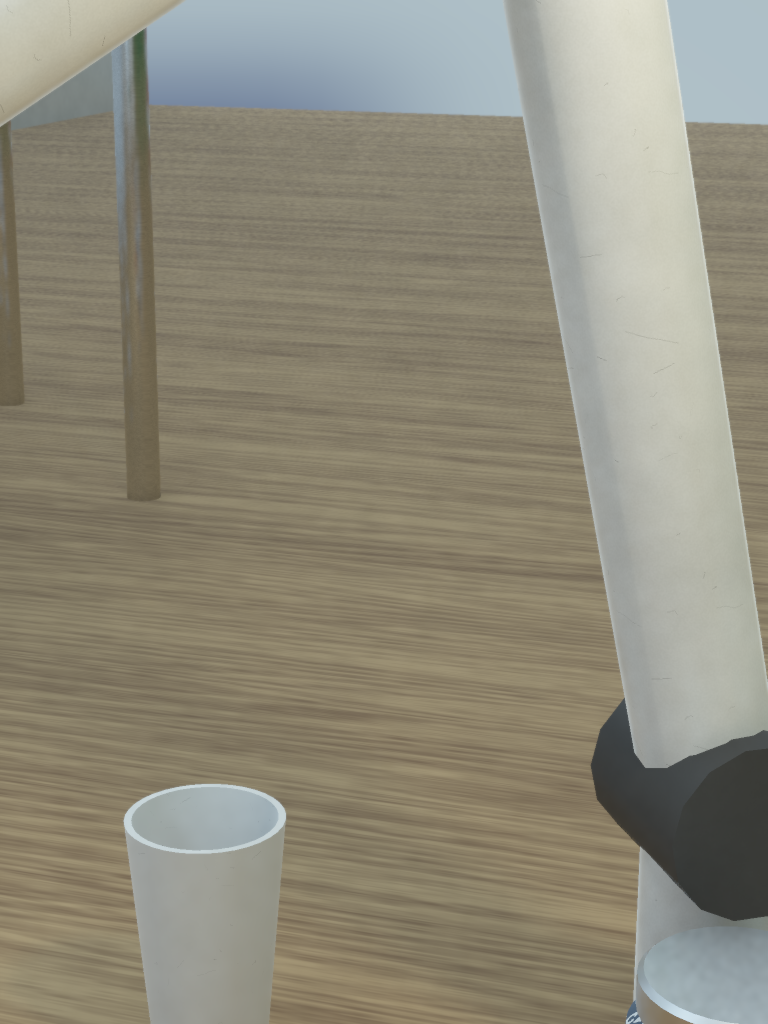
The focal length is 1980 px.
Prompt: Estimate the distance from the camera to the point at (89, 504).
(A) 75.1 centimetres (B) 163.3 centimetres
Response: B

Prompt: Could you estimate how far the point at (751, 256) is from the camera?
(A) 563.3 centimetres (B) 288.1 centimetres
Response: B

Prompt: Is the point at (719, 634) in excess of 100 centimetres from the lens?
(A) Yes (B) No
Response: B

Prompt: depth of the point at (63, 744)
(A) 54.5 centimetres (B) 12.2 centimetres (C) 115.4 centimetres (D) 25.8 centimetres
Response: C

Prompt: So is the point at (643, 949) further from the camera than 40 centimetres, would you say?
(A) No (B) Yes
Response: B

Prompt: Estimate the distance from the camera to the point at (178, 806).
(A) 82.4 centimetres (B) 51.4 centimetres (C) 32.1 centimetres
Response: A

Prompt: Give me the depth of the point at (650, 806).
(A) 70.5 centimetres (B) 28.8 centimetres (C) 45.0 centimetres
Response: A

